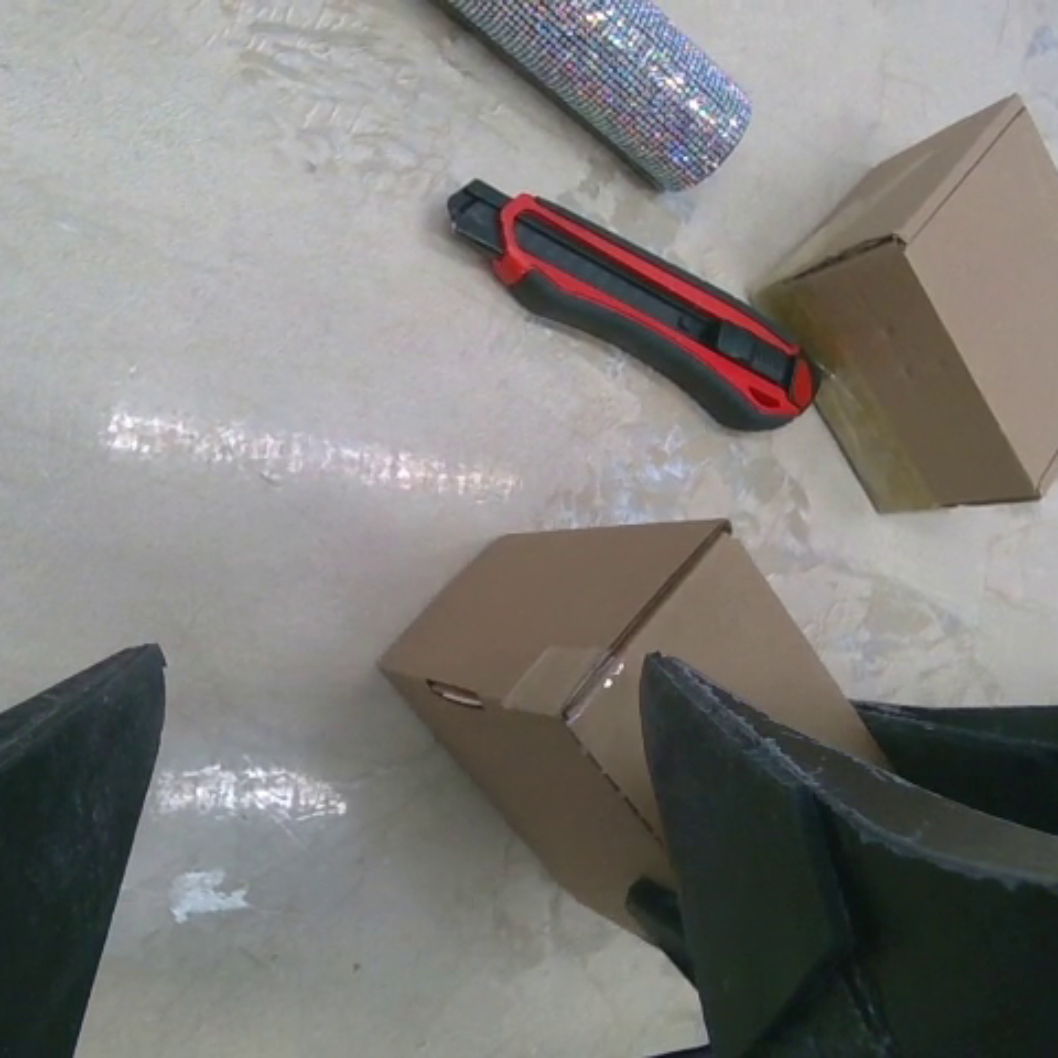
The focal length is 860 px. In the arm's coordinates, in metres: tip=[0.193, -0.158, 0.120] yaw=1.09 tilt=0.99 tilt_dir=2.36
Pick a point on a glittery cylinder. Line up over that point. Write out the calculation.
Glittery cylinder: at (613, 60)
Spot straight below the gripper: (258, 649)
Gap right in the picture: about 0.098 m
Gap up in the picture: about 0.183 m
Picture right, in the arm's axes = (cos(yaw), sin(yaw)) = (cos(1.09), sin(1.09)) = (0.462, 0.887)
Picture up, in the arm's axes = (-sin(yaw), cos(yaw)) = (-0.887, 0.462)
Move = gap right * picture right + gap up * picture up = 0.098 * (0.462, 0.887) + 0.183 * (-0.887, 0.462) = (-0.117, 0.171) m
New position = tip + move = (0.193, -0.158) + (-0.117, 0.171) = (0.076, 0.013) m
Distance to move = sqrt((-0.117)^2 + 0.171^2) = 0.207 m
Lined up to begin with (within 0.02 m)? 0.207 >= 0.02, so no
